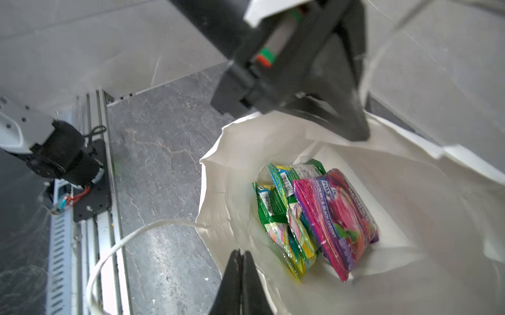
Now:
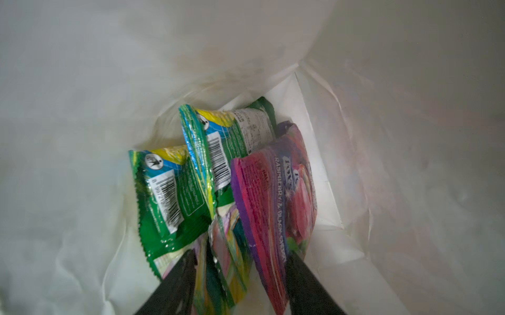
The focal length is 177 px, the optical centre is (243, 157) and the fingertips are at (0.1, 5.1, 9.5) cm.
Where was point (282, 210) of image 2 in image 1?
[325, 206]
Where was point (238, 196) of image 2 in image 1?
[298, 197]
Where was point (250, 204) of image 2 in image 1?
[304, 201]
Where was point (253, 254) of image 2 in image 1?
[313, 230]
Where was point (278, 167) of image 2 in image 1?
[318, 184]
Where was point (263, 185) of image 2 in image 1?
[310, 191]
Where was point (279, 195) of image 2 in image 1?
[321, 197]
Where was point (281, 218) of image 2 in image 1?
[326, 210]
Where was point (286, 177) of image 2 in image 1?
[325, 189]
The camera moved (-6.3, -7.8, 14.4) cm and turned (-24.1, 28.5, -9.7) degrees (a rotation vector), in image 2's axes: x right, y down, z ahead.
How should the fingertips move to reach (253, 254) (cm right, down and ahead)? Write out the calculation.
In image 1: (313, 230)
Lens distortion: small
Without the rotation = (313, 230) rotated by (24.1, -28.5, 9.7) degrees = (213, 151)
Disparity in y = 151 − 254 = -103 px
Pixels from centre = 151 − 157 = -6 px
Depth = (focal length × move down − pixels from centre × move ahead) / disparity = (177 × (-7.8) − (-6) × 14.4) / (-103) = (-1380.6 − (-86.4)) / (-103) = -1294.2 / (-103) = 12.6 cm
Right of the camera ≈ 0.7 cm
Down from the camera ≈ 6.5 cm
From the fingertips = (right, down, depth) − fingertips = (0.7, 6.5, 12.6) − (0.1, 5.1, 9.5) = (0.6, 1.4, 3.1) cm
Between the fingers? no
